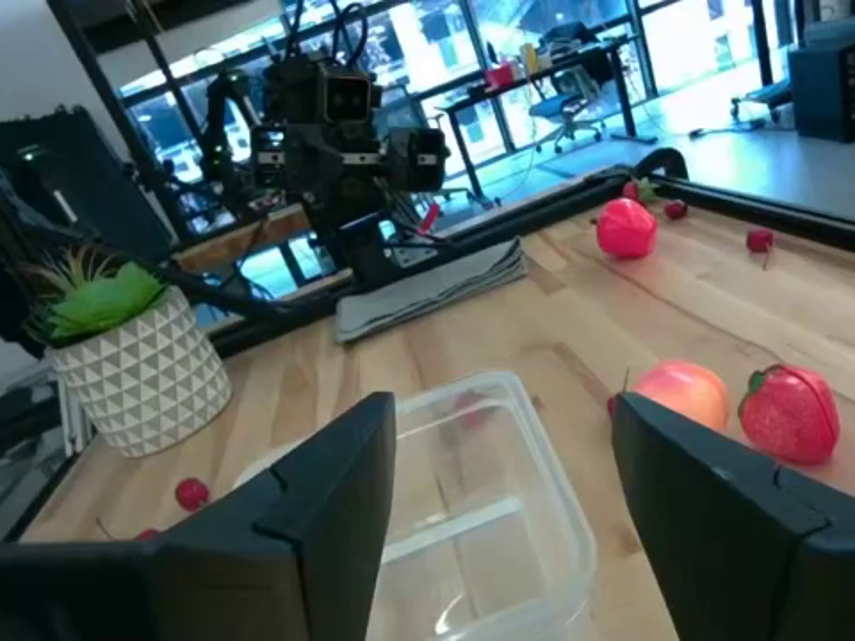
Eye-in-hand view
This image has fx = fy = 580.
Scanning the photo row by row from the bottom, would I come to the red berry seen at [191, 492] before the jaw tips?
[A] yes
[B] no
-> [A] yes
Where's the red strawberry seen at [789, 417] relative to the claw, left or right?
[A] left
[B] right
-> [B] right
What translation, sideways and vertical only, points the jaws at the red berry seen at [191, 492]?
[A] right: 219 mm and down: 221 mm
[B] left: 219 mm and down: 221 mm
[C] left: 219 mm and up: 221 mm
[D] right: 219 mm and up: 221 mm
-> [B] left: 219 mm and down: 221 mm
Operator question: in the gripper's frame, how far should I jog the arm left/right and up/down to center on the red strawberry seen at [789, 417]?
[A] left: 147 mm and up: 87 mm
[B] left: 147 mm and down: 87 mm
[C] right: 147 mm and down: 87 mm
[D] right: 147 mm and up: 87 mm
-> [C] right: 147 mm and down: 87 mm
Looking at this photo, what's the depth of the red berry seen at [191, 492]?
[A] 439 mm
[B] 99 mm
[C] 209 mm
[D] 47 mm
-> [A] 439 mm
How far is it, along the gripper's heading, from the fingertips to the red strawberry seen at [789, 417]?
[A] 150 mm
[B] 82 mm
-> [A] 150 mm
